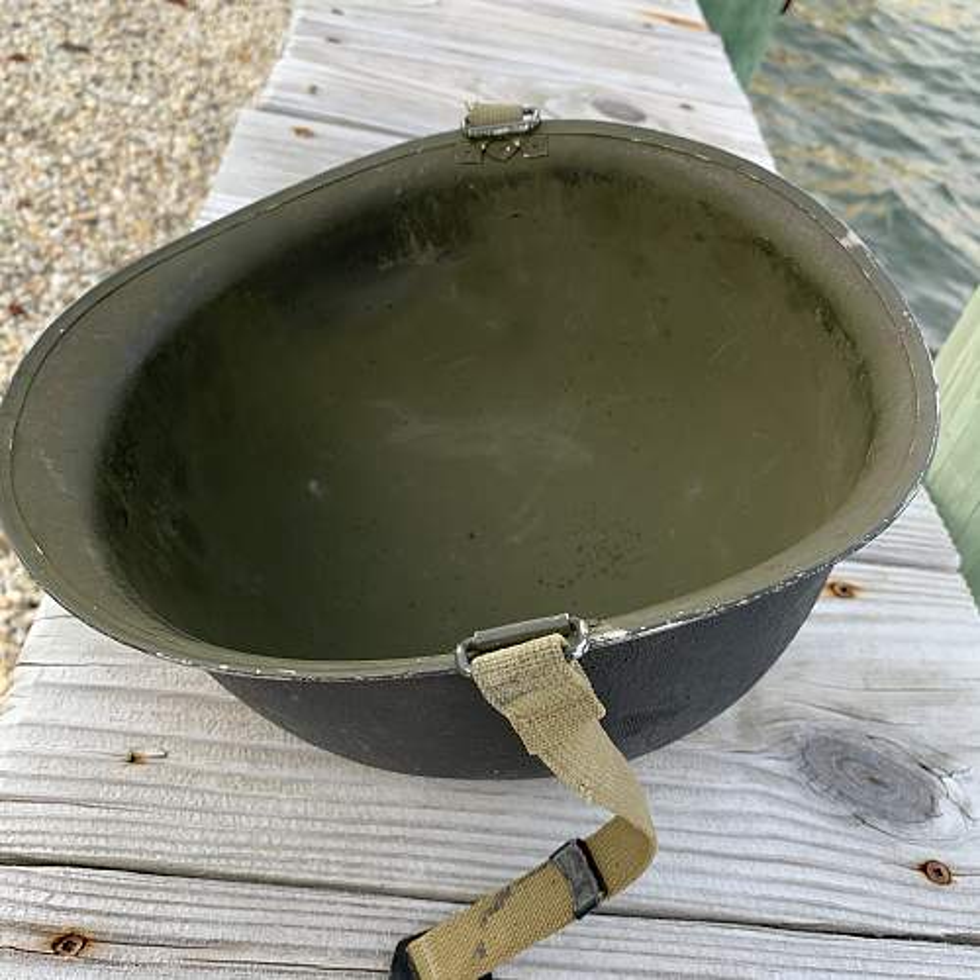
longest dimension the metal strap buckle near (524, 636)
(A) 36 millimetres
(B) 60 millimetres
(A) 36 millimetres

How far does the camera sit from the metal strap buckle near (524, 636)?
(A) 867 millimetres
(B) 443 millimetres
(B) 443 millimetres

